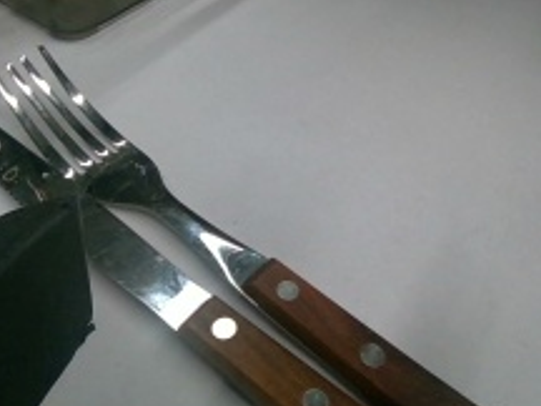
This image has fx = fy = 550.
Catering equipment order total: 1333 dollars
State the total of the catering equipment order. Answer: 1333 dollars
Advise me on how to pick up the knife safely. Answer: Grip it by its wooden handle and keep clear of the blade.
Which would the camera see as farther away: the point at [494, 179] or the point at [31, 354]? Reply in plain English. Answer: When the point at [494, 179] and the point at [31, 354] are compared by camera distance, the farther is the point at [494, 179].
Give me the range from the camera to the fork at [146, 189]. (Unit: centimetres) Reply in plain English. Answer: The depth of the fork at [146, 189] is 16.9 centimetres.
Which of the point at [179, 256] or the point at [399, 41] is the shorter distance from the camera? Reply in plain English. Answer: In the comparison between the point at [179, 256] and the point at [399, 41], the closer to the camera is the point at [179, 256].
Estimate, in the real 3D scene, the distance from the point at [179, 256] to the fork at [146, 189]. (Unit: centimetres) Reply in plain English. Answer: Measured in 3D, the distance from the point at [179, 256] to the fork at [146, 189] is 2.5 centimetres.
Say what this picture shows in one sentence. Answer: The picture shows a fork and a knife with wooden handles lying next to each other on a white surface.
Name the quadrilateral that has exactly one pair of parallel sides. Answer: A trapezoid (trapezium in British English)
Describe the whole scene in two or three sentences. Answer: A metal fork and a knife, both with brown wooden handles and round metal rivets, lie side by side on a plain white surface. A dark, pointed shape, probably part of the gripper, covers some of the left side. Part of another object with a rounded corner shows at the top left edge.
